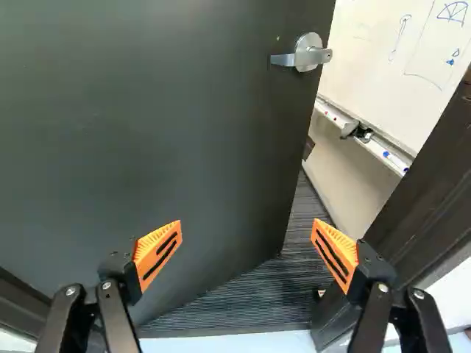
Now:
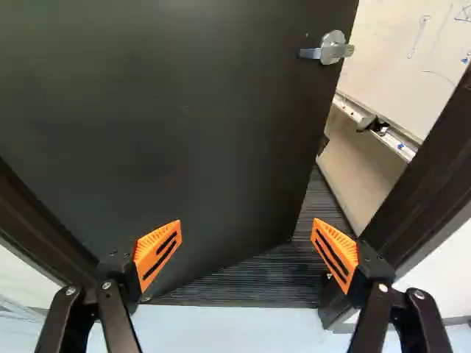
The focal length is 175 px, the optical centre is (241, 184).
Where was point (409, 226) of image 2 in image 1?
[406, 258]
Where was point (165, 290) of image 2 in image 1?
[147, 319]
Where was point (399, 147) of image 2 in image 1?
[385, 155]
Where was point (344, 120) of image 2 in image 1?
[327, 126]
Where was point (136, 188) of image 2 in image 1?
[90, 223]
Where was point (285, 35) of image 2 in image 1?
[253, 40]
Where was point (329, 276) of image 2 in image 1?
[321, 292]
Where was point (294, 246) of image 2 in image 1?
[283, 260]
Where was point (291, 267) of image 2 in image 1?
[282, 284]
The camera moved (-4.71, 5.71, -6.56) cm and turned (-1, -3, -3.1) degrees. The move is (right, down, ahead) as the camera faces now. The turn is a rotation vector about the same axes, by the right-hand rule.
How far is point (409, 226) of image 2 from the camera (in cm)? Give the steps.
Same point in image 1: (406, 258)
Lens distortion: small
Without the rotation = (406, 258) rotated by (1, 3, 3.1) degrees = (418, 268)
Shift in y = 268 - 226 = 42 px
Pixels from centre = 268 - 184 = 84 px
Depth = (focal length * move down - pixels from centre * move ahead) / shift = (175 * 5.71 - 84 * (-6.56)) / 42 = (999.25 - (-551.04)) / 42 = 1550.29 / 42 = 36.9 cm
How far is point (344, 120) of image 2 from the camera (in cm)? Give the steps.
Same point in image 1: (327, 126)
Lens distortion: small
Without the rotation = (327, 126) rotated by (1, 3, 3.1) degrees = (342, 126)
Shift in y = 126 - 120 = 6 px, too small to triangulate
Estimated depth ~ 148.5 cm
